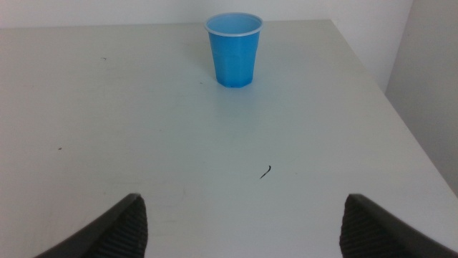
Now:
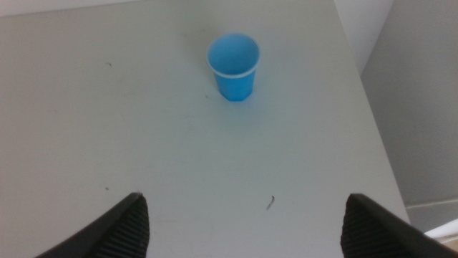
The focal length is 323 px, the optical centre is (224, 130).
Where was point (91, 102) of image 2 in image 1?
[74, 82]
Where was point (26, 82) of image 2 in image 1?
[14, 66]
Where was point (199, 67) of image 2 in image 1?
[197, 64]
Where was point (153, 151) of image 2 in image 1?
[129, 120]
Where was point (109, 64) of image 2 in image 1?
[105, 58]
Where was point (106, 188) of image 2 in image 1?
[61, 149]
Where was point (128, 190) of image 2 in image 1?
[87, 152]
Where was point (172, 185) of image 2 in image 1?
[144, 150]
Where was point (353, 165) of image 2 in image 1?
[373, 142]
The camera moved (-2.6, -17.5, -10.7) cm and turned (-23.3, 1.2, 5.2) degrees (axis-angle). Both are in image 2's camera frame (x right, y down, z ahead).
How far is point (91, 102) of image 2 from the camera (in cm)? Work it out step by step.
Match in image 1: (74, 82)
Lens distortion: small
Without the rotation = (74, 82) rotated by (23.3, -1.2, -5.2) degrees = (31, -53)
Parallax in y = -53 - 102 = -155 px
Pixels from centre = -53 - 130 = -183 px
Depth = (focal length * move down - pixels from centre * move ahead) / parallax = (323 * (-17.5) - (-183) * (-10.7)) / (-155) = (-5652.5 - 1958.1) / (-155) = -7610.6 / (-155) = 49.1 cm
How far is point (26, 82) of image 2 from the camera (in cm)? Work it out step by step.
Match in image 1: (14, 66)
Lens distortion: small
Without the rotation = (14, 66) rotated by (23.3, -1.2, -5.2) degrees = (-47, -68)
Parallax in y = -68 - 82 = -150 px
Pixels from centre = -68 - 130 = -198 px
Depth = (focal length * move down - pixels from centre * move ahead) / parallax = (323 * (-17.5) - (-198) * (-10.7)) / (-150) = (-5652.5 - 2118.6) / (-150) = -7771.1 / (-150) = 51.8 cm
